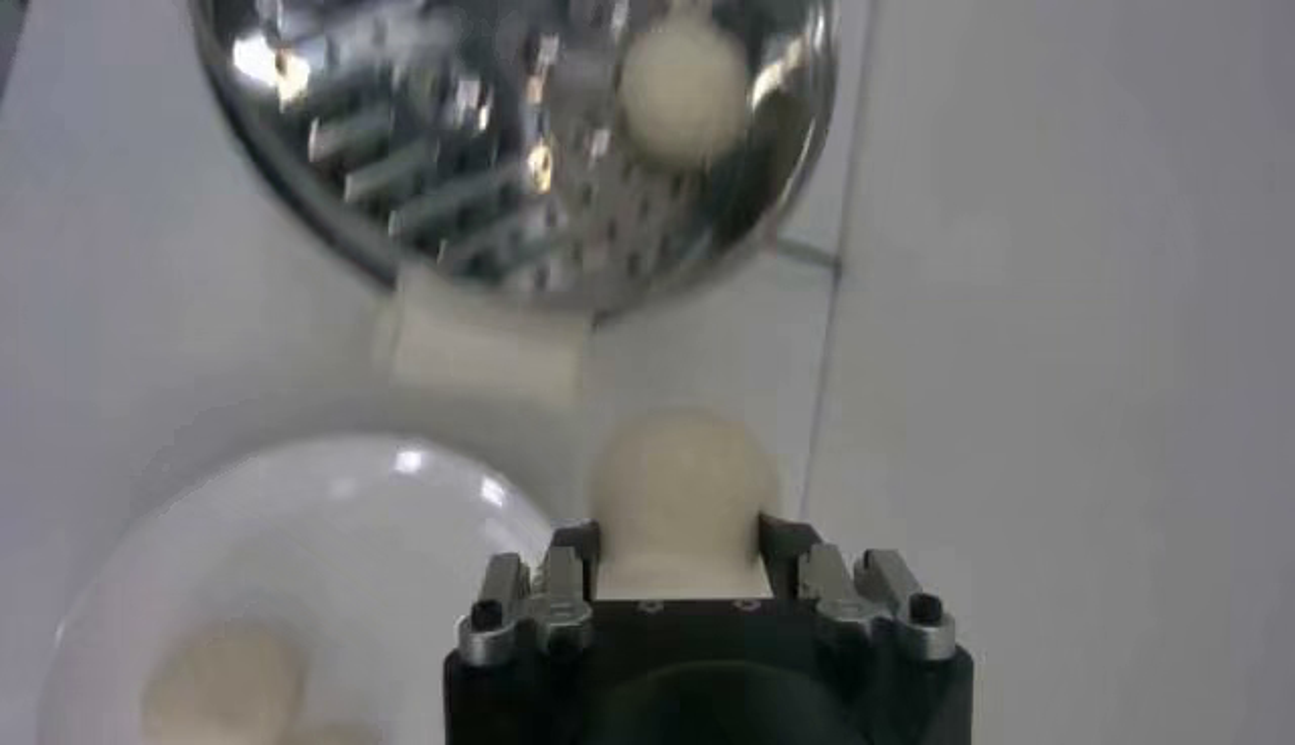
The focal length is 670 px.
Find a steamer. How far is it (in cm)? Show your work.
Location: (506, 140)
Edge pixels: (253, 161), (816, 161)
Size in pixels = 816 - 253 = 563 px
True size ≈ 26.7 cm
Distance from the camera = focal length × true size / size in pixels = 670 × 26.7 / 563 = 31.8 cm
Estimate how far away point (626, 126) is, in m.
0.368
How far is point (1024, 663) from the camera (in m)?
0.640
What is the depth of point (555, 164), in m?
0.350
